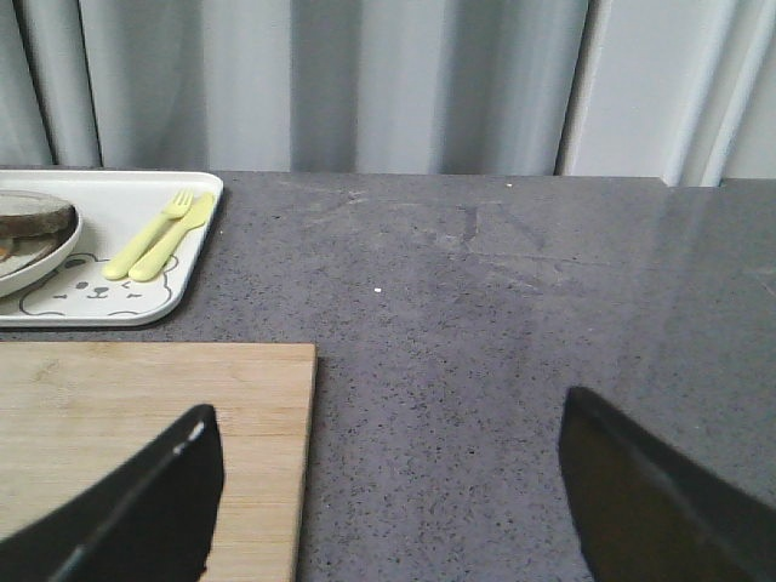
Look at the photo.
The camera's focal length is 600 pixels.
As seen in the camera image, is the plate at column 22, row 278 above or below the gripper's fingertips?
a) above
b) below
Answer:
a
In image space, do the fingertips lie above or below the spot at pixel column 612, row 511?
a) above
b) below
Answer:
a
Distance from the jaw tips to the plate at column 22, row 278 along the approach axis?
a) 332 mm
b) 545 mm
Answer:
a
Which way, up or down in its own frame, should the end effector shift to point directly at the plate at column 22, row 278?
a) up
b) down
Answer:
b
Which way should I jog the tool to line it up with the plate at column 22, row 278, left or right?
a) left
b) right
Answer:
a
